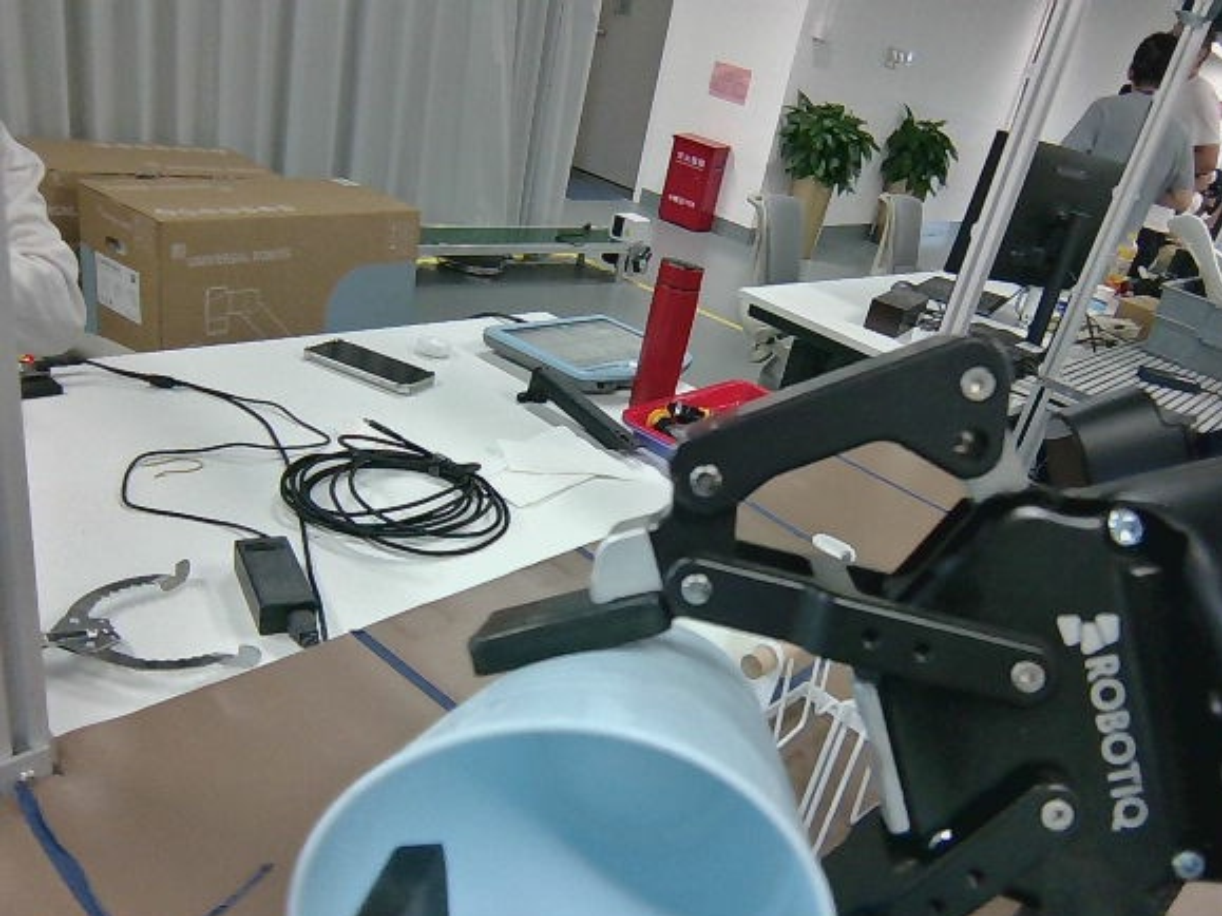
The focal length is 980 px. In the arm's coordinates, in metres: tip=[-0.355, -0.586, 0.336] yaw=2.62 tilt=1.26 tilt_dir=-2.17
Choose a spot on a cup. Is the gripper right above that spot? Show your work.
Cup: pixel (606, 803)
Spot straight below the gripper: (740, 907)
Gap right in the picture ~ -0.024 m
Gap up in the picture ~ 0.016 m
Picture right, in the arm's axes = (cos(yaw), sin(yaw)) = (cos(2.62), sin(2.62)) = (-0.867, 0.498)
Picture up, in the arm's axes = (-sin(yaw), cos(yaw)) = (-0.498, -0.867)
Move = gap right * picture right + gap up * picture up = -0.024 * (-0.867, 0.498) + 0.016 * (-0.498, -0.867) = (0.013, -0.026) m
New position = tip + move = (-0.355, -0.586) + (0.013, -0.026) = (-0.342, -0.612) m
Length of the move = sqrt(0.013**2 + (-0.026)**2) = 0.029 m
Lined up (within 0.02 m)? 0.029 >= 0.02, so no
